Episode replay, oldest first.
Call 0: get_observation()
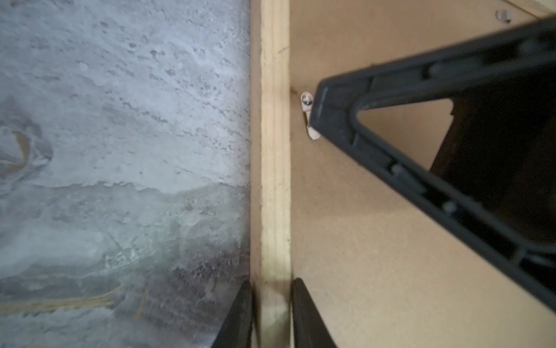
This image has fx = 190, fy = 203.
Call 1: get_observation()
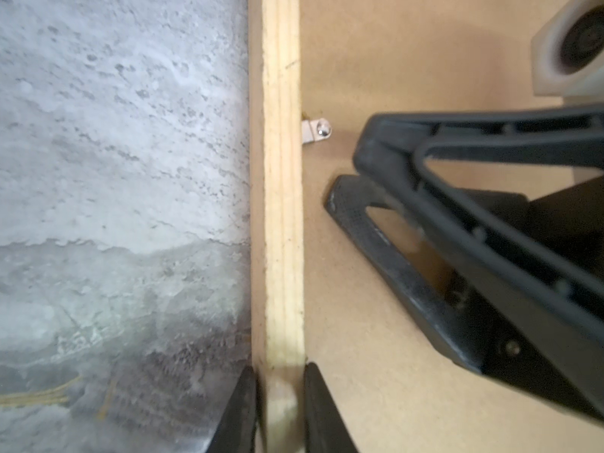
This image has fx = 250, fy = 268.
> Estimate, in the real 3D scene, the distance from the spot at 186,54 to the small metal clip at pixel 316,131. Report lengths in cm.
Around 5.6 cm
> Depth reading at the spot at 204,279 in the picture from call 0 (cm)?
Around 9.5 cm
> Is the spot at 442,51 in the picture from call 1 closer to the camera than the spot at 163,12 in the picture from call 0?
No
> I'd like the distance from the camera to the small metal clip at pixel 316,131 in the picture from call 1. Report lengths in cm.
Around 10.4 cm
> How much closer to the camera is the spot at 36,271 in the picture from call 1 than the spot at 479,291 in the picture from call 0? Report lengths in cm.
7.1 cm
